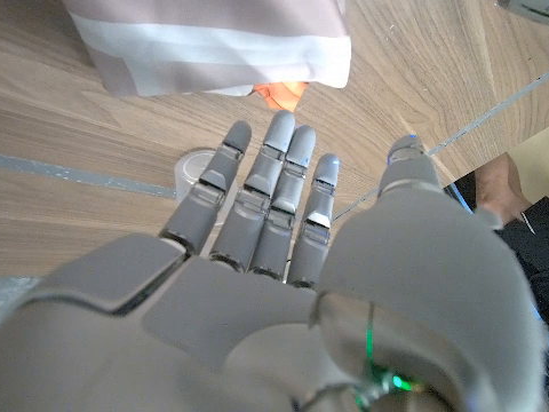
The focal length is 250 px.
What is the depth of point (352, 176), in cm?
44.8
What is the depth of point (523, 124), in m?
0.475
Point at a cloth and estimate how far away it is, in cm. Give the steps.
Location: (235, 56)
Endpoints: (87, 48), (350, 48)
Apparent span = 350 - 87 = 263 px
Physical span ~ 17.1 cm
Depth = focal length * physical span / apparent span = 250 * 17.1 / 263 = 16.3 cm
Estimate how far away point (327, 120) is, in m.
0.311
